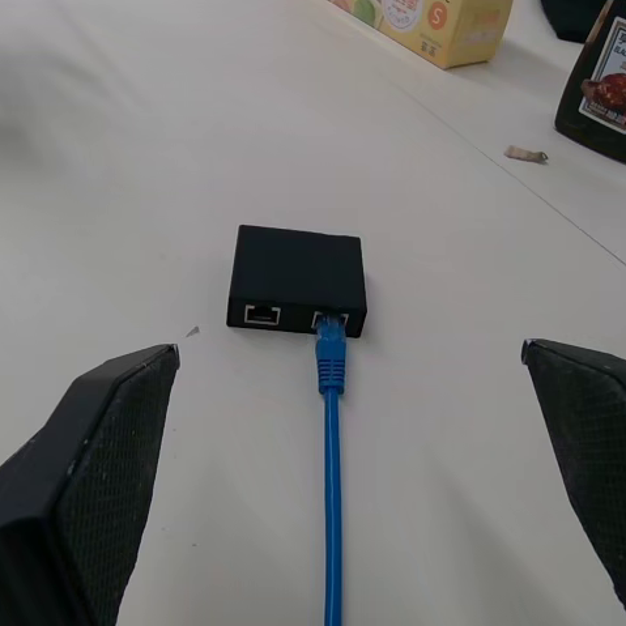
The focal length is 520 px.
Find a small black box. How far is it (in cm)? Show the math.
Location: (294, 276)
Edges: (232, 275), (365, 289)
Span in pixels = sqrt((365 - 232)**2 + (289 - 275)**2) = 134 px
Real span ~ 5.4 cm
Depth = focal length * real span / span in pixels = 520 * 5.4 / 134 = 21.0 cm
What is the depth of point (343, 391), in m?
0.19
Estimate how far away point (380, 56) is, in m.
0.43
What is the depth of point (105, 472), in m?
0.07
